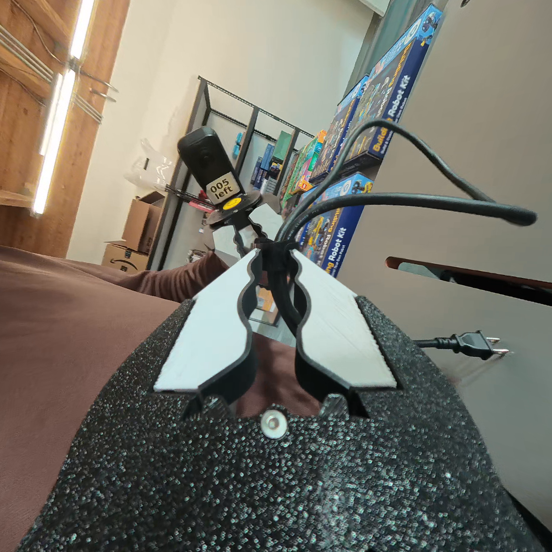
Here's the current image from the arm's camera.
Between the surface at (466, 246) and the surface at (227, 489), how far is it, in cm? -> about 35.6 cm
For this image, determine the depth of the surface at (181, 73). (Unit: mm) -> about 2886 mm
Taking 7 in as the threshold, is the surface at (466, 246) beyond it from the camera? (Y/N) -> Y
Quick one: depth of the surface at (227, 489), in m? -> about 0.042 m
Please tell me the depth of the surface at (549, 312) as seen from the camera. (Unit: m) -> about 0.201 m
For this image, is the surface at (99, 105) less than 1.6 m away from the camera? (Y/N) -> N
